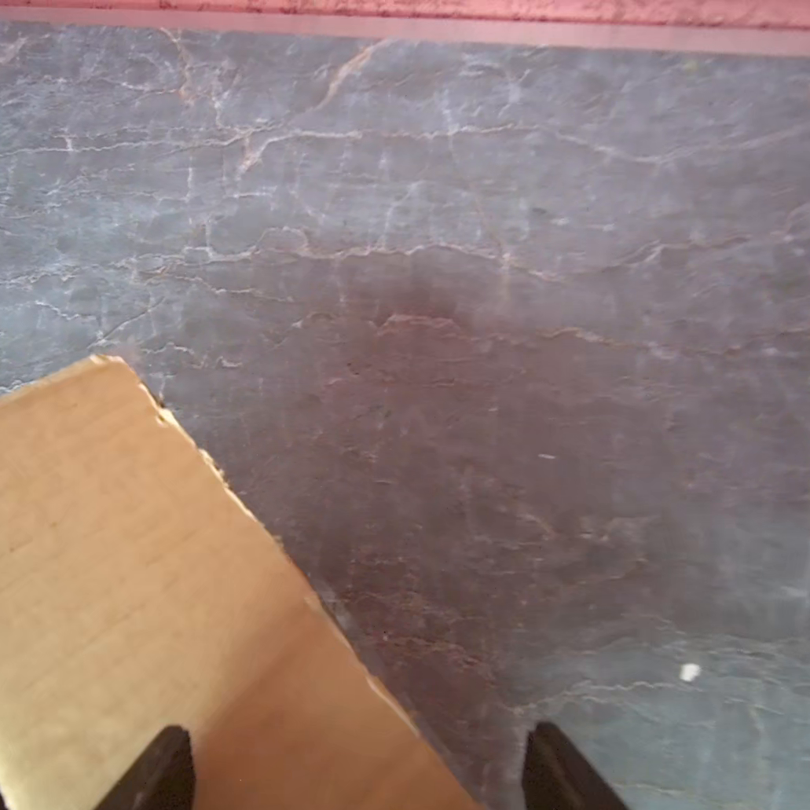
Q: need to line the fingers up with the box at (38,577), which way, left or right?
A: left
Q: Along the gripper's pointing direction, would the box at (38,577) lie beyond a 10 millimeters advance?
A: yes
